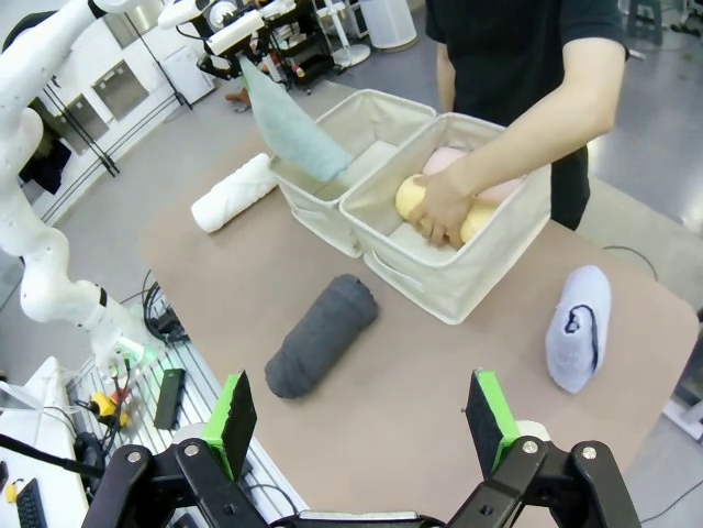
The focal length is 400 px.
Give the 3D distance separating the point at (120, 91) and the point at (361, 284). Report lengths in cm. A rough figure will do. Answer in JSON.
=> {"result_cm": 401}
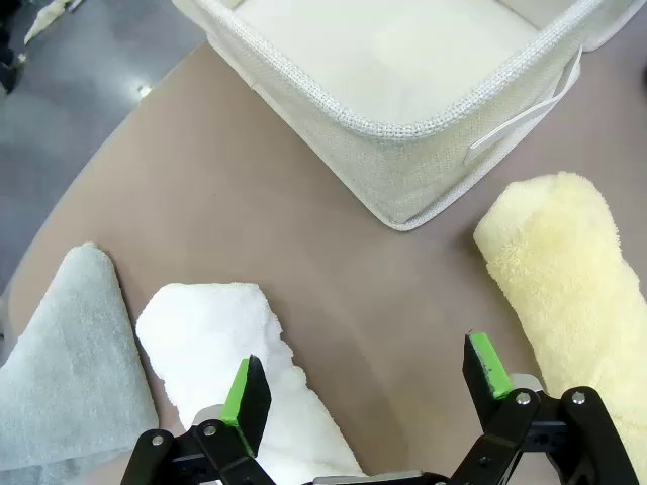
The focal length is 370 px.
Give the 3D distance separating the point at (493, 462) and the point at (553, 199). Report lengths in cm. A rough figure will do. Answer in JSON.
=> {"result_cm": 15}
